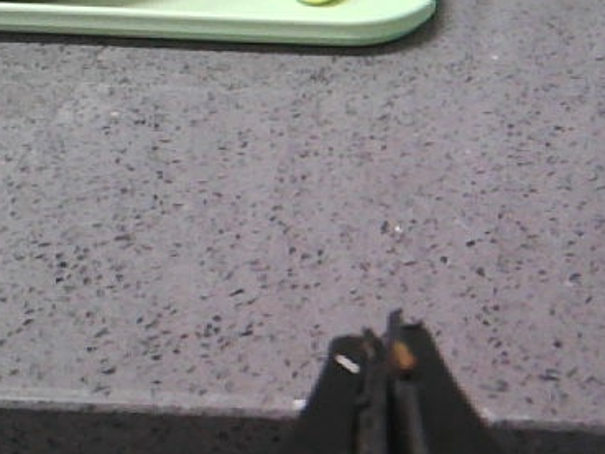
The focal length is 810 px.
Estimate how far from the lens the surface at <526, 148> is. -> ~0.245 m
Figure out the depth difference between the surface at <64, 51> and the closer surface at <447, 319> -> ~0.119 m
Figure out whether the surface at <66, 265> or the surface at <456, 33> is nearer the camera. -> The surface at <66, 265>
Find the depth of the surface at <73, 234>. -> ~0.224 m
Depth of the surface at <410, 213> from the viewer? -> ~0.223 m
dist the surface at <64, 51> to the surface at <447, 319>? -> ~0.193 m
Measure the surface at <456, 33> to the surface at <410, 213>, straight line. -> ~0.116 m
